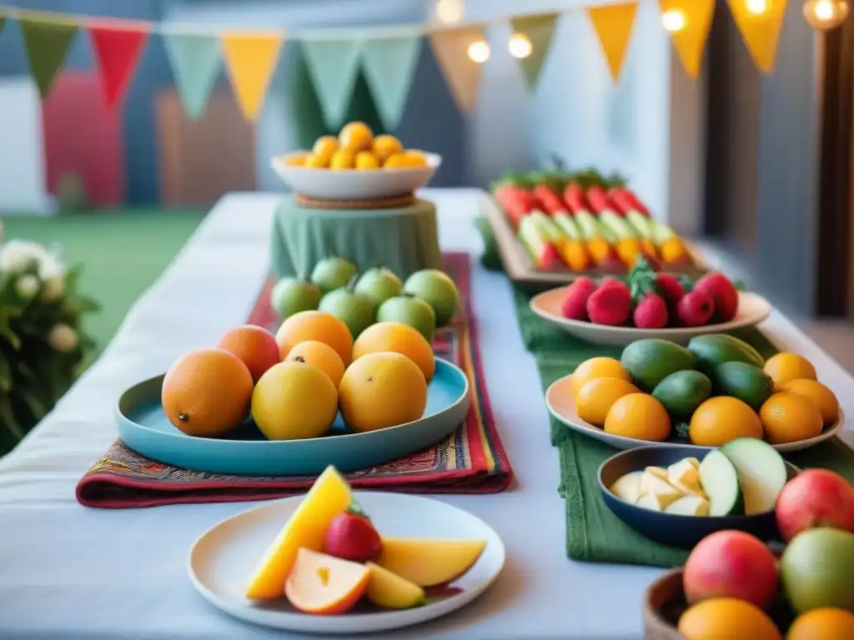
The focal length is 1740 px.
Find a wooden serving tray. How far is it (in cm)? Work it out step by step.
Location: (549, 277)
Edge pixels: (498, 247), (708, 271)
Span in pixels = √((708 − 498)² + (271 − 247)²) = 211 px
Actual span ≈ 30.8 cm
Depth = focal length × actual span / span in pixels = 1740 × 30.8 / 211 = 254.0 cm
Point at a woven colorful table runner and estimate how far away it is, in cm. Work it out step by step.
Location: (408, 475)
Edge pixels: (80, 499), (487, 407)
Span in pixels = √((487 − 80)² + (499 − 407)²) = 417 px
Actual span ≈ 39.2 cm
Depth = focal length × actual span / span in pixels = 1740 × 39.2 / 417 = 163.6 cm
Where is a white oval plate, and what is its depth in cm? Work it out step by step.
Location: (390, 520)
Edge pixels: (190, 571), (503, 550)
Span in pixels = √((503 − 190)² + (571 − 550)²) = 314 px
Actual span ≈ 26.1 cm
Depth = focal length × actual span / span in pixels = 1740 × 26.1 / 314 = 144.6 cm
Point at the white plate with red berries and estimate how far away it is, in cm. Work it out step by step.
Location: (345, 562)
Edge pixels: (188, 567), (504, 554)
Span in pixels = √((504 − 188)² + (567 − 554)²) = 316 px
Actual span ≈ 24.8 cm
Depth = focal length × actual span / span in pixels = 1740 × 24.8 / 316 = 136.6 cm
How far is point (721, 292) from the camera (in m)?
2.10
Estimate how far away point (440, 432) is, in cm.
171.6
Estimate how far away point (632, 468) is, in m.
1.54
